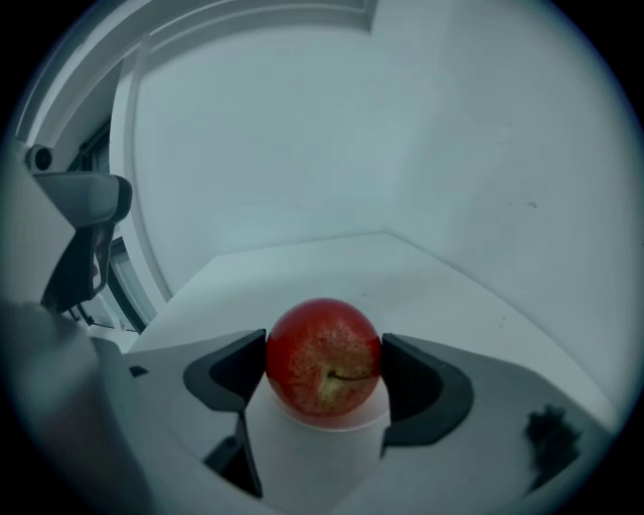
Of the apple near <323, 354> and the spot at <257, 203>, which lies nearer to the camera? apple near <323, 354>
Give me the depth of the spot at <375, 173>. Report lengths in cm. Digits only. 45.9
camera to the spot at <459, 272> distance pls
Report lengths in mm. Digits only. 267
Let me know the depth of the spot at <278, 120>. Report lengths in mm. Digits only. 353
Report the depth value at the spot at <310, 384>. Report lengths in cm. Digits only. 6.0
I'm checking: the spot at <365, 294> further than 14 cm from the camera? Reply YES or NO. YES
